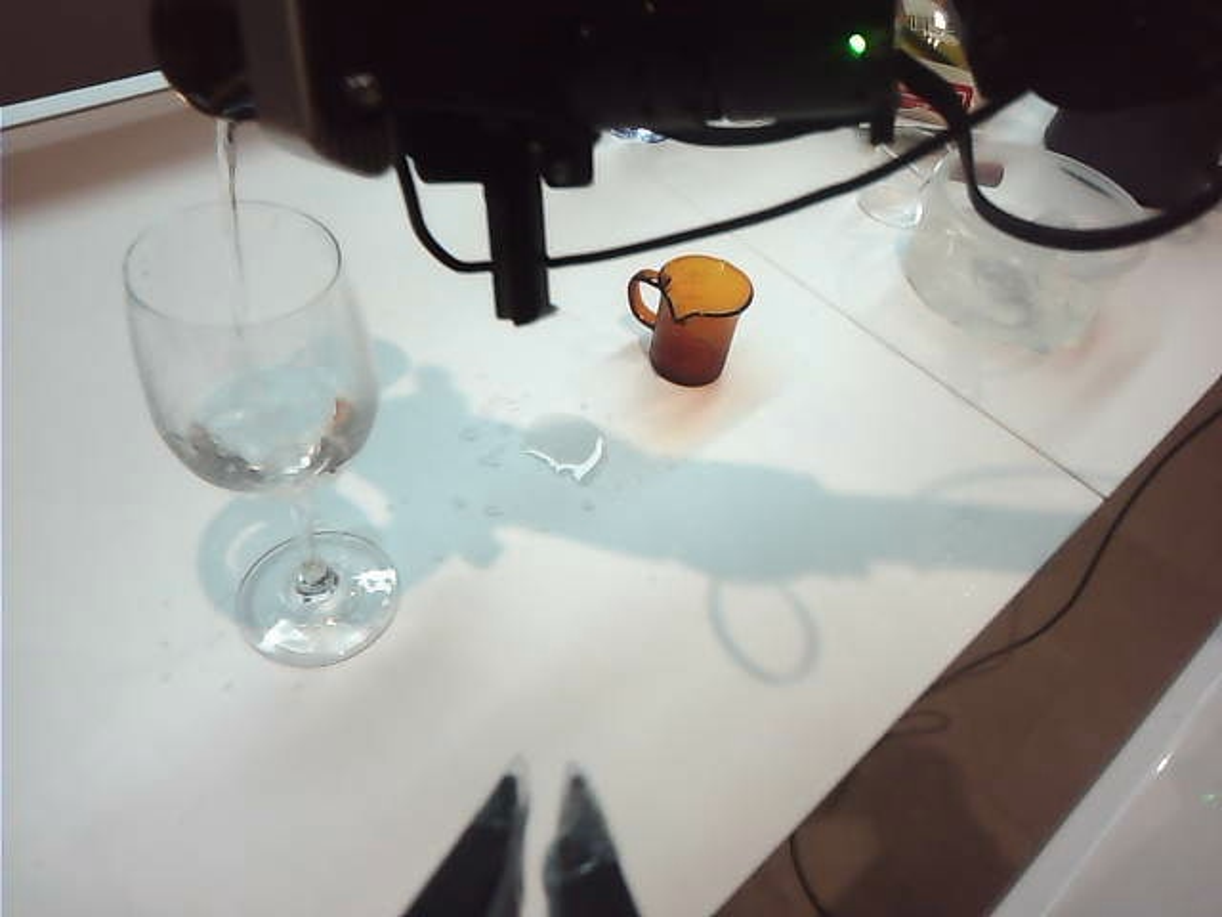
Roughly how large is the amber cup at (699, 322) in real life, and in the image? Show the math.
Real span ≈ 7.7 cm
Opposite edges: (677, 258), (718, 375)
Span in the image = √((718 - 677)² + (375 - 258)²) = 124 px
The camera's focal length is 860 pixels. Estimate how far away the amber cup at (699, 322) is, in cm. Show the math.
Depth = focal length × real span / span in the image = 860 × 7.7 / 124 = 53.4 cm
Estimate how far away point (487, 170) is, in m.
0.259
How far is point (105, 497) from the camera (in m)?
0.444
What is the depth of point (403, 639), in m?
0.416
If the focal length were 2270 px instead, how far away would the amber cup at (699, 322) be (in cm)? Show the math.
Depth = focal length × real span / span in the image = 2270 × 7.7 / 124 = 141.0 cm
